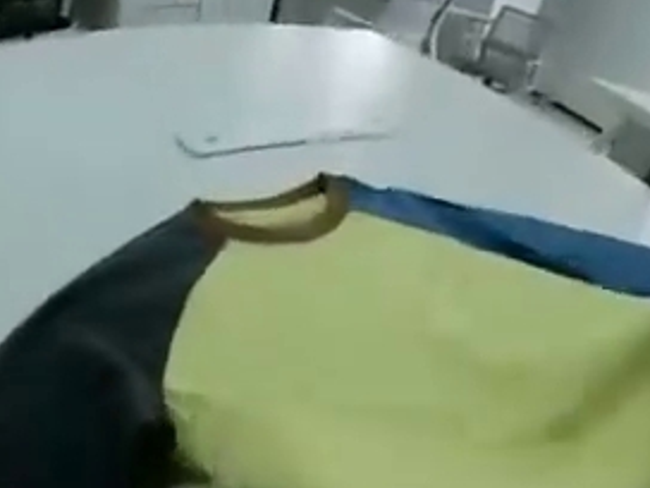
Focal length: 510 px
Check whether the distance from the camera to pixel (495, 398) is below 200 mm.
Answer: no
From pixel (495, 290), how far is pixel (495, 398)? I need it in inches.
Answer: about 5 in
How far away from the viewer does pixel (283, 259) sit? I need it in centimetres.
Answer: about 36 cm
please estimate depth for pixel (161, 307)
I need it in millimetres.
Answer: about 291 mm
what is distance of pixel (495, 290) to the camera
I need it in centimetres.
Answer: about 37 cm
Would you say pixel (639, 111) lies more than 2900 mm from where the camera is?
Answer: no
